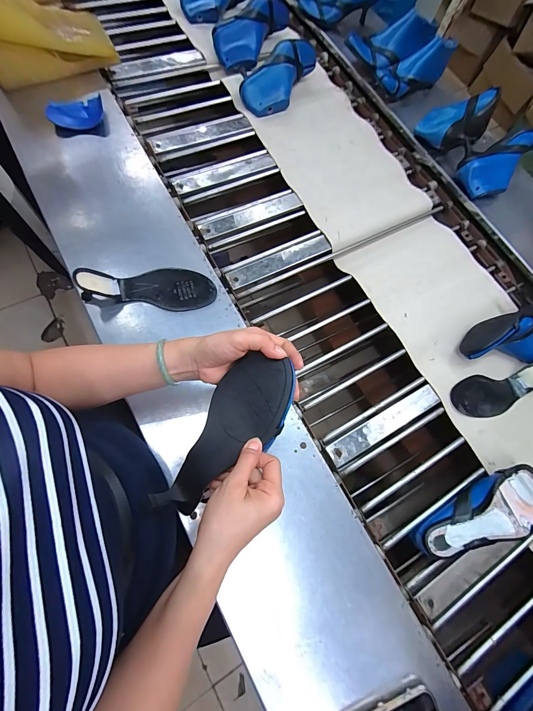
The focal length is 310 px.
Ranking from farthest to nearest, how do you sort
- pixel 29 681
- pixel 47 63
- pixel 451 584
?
pixel 47 63 → pixel 451 584 → pixel 29 681

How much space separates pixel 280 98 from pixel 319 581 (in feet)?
3.443

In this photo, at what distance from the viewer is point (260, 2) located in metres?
0.828

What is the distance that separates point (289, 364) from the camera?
0.346 meters

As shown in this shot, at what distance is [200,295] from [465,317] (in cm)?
57.4

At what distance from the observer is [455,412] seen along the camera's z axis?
0.609 m

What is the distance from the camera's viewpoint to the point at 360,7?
3.097ft

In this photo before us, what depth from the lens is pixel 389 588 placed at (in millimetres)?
469

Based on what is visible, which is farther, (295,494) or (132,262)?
(132,262)

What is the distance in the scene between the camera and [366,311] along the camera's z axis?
906 millimetres

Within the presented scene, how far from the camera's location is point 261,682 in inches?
16.58

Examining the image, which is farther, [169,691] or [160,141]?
[160,141]

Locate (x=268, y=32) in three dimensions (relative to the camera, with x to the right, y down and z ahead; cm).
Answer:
(0.6, -94.4, 89.3)

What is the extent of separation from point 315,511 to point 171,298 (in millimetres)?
441

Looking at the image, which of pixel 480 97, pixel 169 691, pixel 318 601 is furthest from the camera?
pixel 480 97

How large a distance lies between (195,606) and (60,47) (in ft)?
3.439

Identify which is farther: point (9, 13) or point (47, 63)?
point (47, 63)

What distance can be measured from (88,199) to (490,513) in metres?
0.963

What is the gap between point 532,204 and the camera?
0.841 meters

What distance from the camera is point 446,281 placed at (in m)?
0.702

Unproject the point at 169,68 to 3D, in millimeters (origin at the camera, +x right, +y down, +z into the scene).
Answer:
(-268, -790, 840)

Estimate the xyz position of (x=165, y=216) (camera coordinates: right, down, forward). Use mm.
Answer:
(-206, -283, 624)

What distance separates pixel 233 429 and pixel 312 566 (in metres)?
0.290
